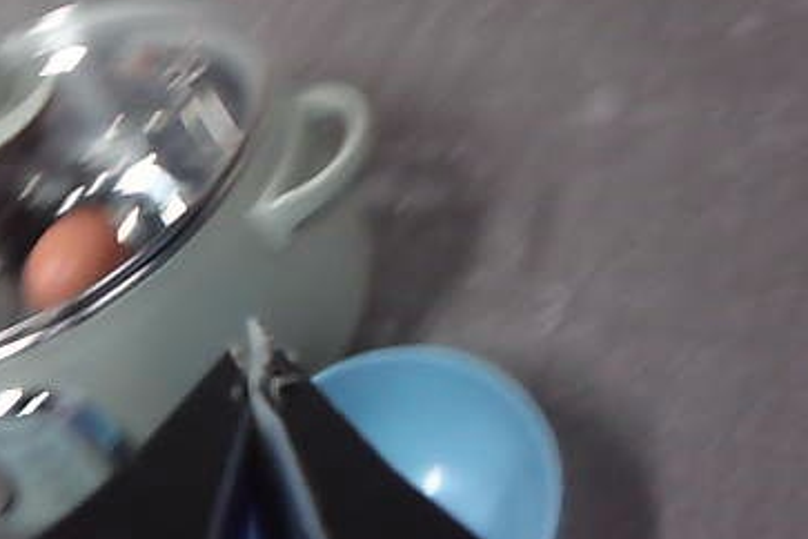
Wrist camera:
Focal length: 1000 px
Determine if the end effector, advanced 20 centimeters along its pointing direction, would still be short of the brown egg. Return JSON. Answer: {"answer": true}
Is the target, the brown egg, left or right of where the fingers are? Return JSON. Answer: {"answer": "left"}
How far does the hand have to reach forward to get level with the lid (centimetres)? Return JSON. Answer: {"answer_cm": 38.7}
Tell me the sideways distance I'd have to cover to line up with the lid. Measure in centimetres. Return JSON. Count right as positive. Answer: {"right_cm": -10.7}
